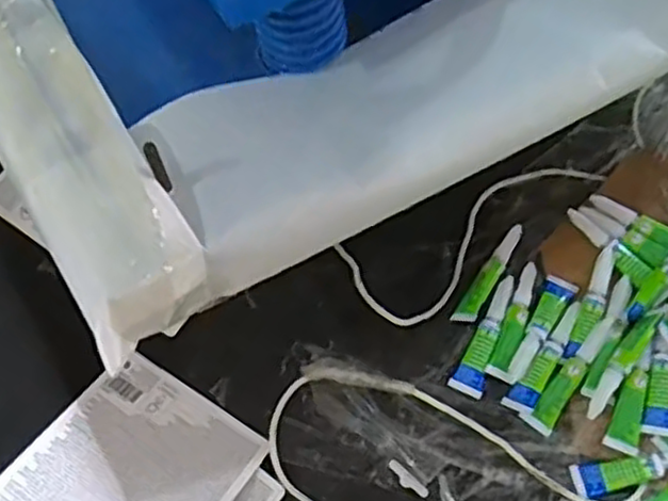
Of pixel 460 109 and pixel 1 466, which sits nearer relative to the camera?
pixel 460 109

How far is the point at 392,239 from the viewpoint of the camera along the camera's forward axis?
0.54 meters

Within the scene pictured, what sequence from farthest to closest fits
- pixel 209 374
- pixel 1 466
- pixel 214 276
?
pixel 209 374 → pixel 1 466 → pixel 214 276

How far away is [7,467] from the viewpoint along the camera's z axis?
16.80 inches

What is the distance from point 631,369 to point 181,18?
1.088 ft

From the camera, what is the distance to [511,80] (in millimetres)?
386

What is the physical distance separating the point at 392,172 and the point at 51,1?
0.21 meters

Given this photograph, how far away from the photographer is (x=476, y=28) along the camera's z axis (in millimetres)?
385

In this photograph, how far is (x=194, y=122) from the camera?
36.1 centimetres

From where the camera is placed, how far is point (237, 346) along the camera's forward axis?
1.610ft

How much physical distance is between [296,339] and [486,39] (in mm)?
220

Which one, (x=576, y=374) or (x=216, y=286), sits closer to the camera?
(x=216, y=286)

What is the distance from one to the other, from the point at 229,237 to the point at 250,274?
0.092 ft

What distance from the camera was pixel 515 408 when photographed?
46.2 centimetres

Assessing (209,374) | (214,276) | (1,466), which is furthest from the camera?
(209,374)

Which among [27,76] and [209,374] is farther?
[209,374]

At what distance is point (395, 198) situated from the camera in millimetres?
385

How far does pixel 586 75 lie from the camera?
392mm

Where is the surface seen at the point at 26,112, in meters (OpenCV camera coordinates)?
(-0.157, -0.070, 0.382)

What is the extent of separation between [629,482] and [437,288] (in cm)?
16.1

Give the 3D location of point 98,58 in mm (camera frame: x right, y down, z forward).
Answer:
(-121, -99, 386)

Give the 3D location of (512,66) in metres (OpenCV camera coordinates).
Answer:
(0.090, -0.093, 0.385)

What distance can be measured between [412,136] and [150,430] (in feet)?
0.78
